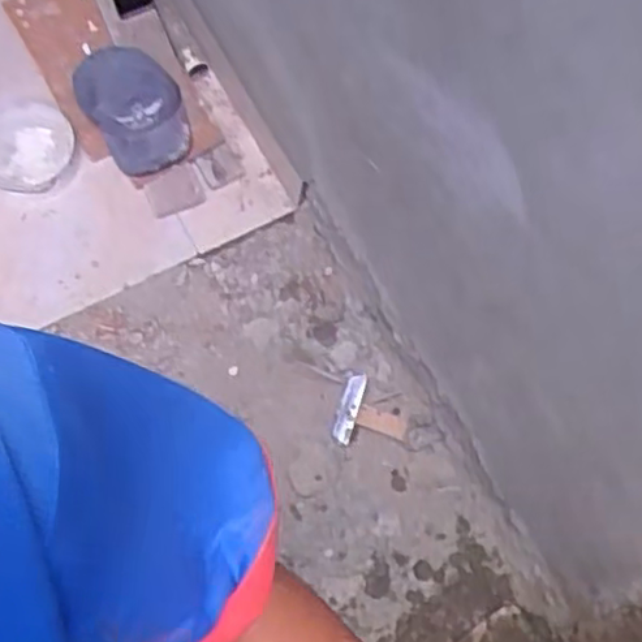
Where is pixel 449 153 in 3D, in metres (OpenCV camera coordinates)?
(0.154, -0.200, 1.056)

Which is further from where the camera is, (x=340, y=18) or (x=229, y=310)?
(x=229, y=310)

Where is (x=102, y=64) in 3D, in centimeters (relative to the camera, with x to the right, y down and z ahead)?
(-39.2, -45.9, 157.9)

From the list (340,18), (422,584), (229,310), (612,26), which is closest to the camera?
(612,26)

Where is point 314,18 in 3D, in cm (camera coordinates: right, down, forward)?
(-1.0, -44.4, 130.9)

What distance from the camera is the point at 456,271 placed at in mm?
1167

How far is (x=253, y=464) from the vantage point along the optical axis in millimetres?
419

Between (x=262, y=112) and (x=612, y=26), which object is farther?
(x=262, y=112)

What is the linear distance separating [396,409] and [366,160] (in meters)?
0.420

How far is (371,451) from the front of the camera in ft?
4.702

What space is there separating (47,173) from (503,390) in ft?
3.002

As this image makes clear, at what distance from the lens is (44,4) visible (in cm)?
167.0

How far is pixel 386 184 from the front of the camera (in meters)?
1.274

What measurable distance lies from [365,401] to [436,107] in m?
0.579

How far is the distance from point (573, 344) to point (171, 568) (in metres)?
0.666

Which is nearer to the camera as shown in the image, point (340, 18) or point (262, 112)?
point (340, 18)

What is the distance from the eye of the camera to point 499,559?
4.566 feet

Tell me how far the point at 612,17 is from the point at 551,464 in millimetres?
556

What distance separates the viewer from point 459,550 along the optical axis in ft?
4.568

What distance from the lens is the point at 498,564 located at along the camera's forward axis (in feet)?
4.567

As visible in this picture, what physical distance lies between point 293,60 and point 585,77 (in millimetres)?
739

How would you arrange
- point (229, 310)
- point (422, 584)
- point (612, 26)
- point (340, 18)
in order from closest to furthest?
point (612, 26) < point (340, 18) < point (422, 584) < point (229, 310)

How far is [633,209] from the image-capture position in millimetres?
756
